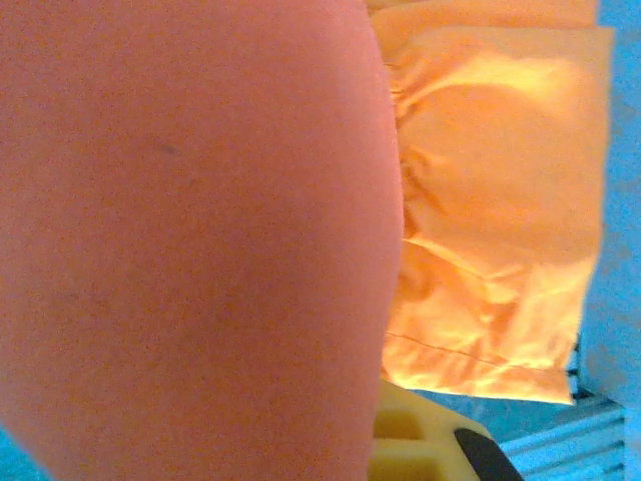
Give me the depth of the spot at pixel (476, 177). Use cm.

About 23.8 cm

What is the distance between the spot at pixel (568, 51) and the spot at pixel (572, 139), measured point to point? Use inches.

About 2.3 in

